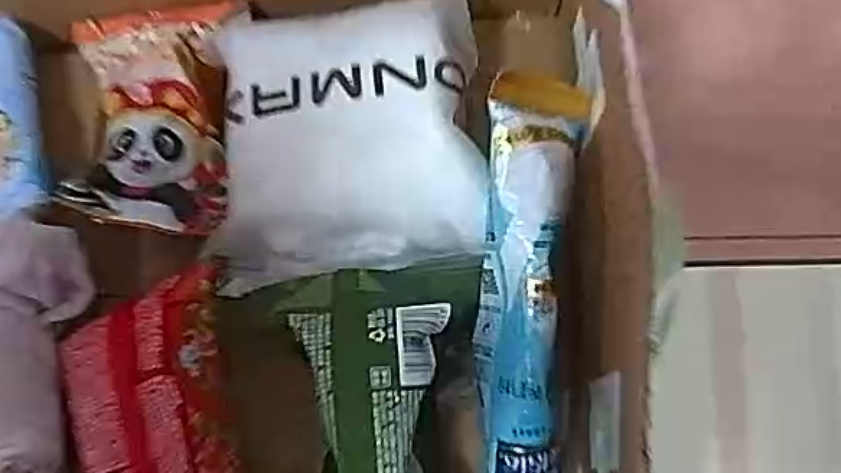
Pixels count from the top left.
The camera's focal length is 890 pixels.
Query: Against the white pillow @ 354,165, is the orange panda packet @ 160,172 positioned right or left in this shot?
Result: left
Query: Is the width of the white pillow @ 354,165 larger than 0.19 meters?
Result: nope
